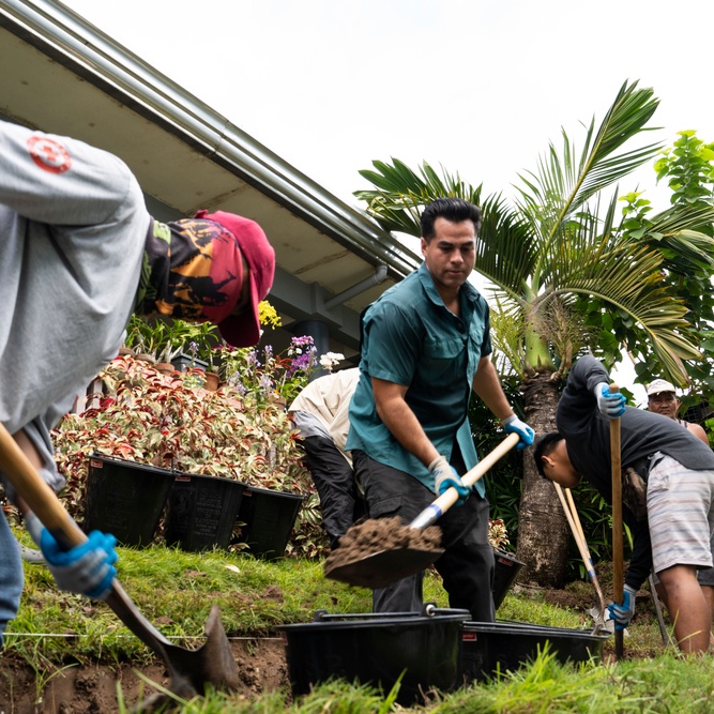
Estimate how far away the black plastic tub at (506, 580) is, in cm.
539.1
